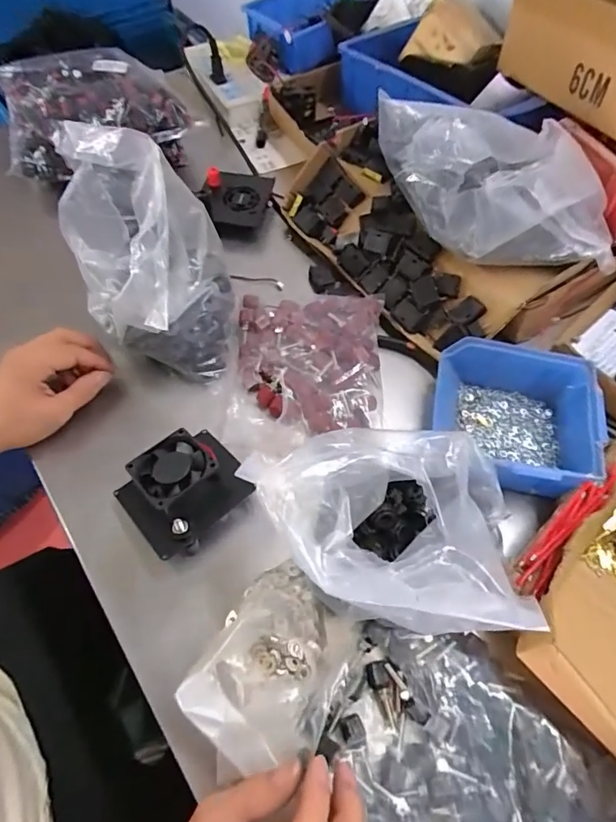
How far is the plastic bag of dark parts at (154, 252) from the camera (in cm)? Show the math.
Opposite edges: (102, 127), (191, 380)
Real size ≈ 24.1 cm
Apparent size = √((191 - 102)² + (380 - 127)²) = 268 px
Focal length ≈ 470 px
Distance from the camera = focal length × real size / apparent size = 470 × 24.1 / 268 = 42.3 cm
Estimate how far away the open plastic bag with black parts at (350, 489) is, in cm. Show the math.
Opposite edges: (242, 465), (547, 629)
Real size ≈ 24.9 cm
Apparent size = √((547 - 242)² + (629 - 465)²) = 346 px
Distance from the camera = focal length × real size / apparent size = 470 × 24.9 / 346 = 33.8 cm
